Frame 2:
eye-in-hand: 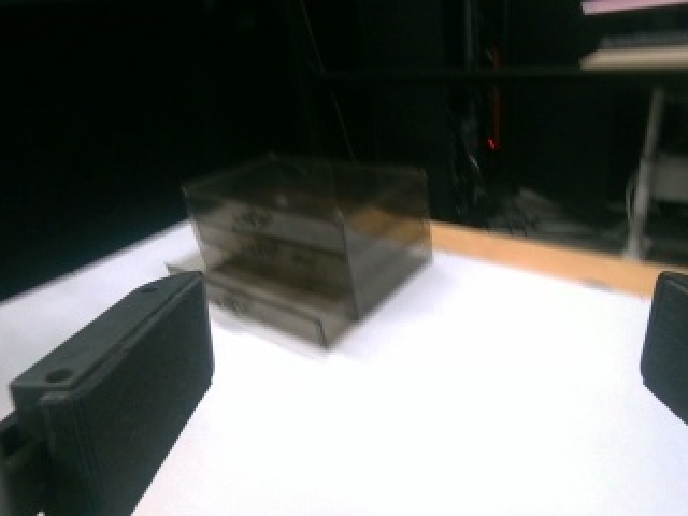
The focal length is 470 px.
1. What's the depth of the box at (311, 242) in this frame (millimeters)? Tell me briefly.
422 mm, roughly.
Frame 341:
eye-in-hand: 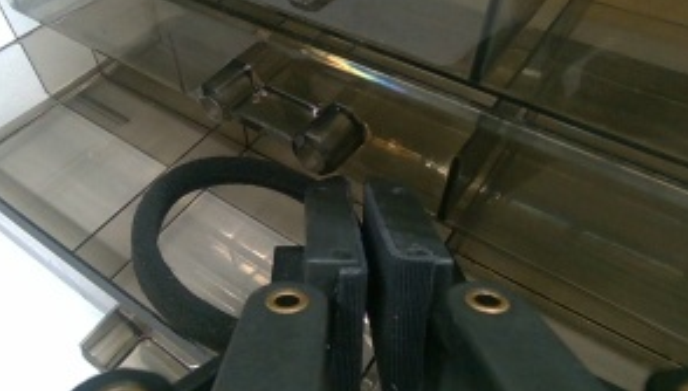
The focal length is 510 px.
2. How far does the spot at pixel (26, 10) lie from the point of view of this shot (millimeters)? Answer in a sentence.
It's about 144 mm away.
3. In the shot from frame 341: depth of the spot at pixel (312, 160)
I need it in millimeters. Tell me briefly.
Depth: 97 mm.
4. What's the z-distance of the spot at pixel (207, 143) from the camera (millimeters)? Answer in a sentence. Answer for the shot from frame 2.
It's roughly 1224 mm from the lens.
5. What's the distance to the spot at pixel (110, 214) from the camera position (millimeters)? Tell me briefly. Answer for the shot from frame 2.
1056 mm, roughly.
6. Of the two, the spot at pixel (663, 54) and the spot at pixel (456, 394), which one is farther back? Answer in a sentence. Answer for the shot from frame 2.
The spot at pixel (663, 54) lies farther out.
